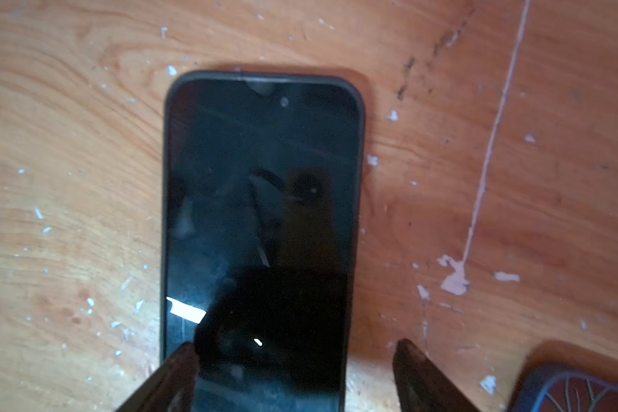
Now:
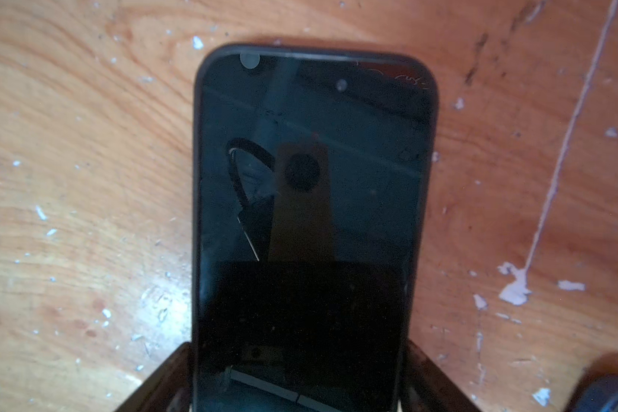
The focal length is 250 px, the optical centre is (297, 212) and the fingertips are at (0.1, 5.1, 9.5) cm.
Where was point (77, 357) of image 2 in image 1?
[64, 342]
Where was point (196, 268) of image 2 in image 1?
[167, 259]
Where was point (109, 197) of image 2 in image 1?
[96, 199]
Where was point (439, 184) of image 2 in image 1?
[380, 185]
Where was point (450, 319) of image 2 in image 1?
[397, 308]
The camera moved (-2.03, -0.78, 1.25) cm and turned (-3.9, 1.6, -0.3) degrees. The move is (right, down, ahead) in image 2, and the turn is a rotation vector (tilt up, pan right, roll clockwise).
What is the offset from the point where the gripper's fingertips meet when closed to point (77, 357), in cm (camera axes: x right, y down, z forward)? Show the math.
In image 1: (64, 342)
Lens distortion: small
With the camera's turn undone = (64, 342) rotated by (3.9, -1.6, 0.3) degrees = (58, 323)
Disparity in y = 323 - 357 = -34 px
Pixels from centre = 323 - 212 = 111 px
Depth = (focal length · move down - pixels from centre · move ahead) / disparity = (250 · (-0.78) - 111 · 1.25) / (-34) = (-195 - 138.75) / (-34) = -333.75 / (-34) = 9.8 cm
Right of the camera ≈ -8.6 cm
Down from the camera ≈ 5.3 cm
Offset = (right, down, depth) - fingertips = (-8.6, 5.3, 9.8) - (0.1, 5.1, 9.5) = (-8.7, 0.2, 0.3) cm
Between the fingers? no
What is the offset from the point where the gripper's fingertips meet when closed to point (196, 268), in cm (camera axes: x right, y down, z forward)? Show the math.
In image 1: (167, 259)
Lens distortion: small
With the camera's turn undone = (167, 259) rotated by (3.9, -1.6, 0.3) degrees = (159, 241)
Disparity in x = 159 - 196 = -37 px
Pixels from centre = 159 - 297 = -138 px
Depth = (focal length · move right - pixels from centre · move ahead) / disparity = (250 · (-2.03) - (-138) · 1.25) / (-37) = (-507.5 - (-172.5)) / (-37) = -335 / (-37) = 9.1 cm
Right of the camera = (x - centre x) · depth / focal length = (196 - 297) · 9.1 / 250 = -3.7 cm
Down from the camera = (y - centre y) · depth / focal length = (268 - 212) · 9.1 / 250 = 2.0 cm
Offset = (right, down, depth) - fingertips = (-3.7, 2.0, 9.1) - (0.1, 5.1, 9.5) = (-3.8, -3.1, -0.4) cm
Between the fingers? no
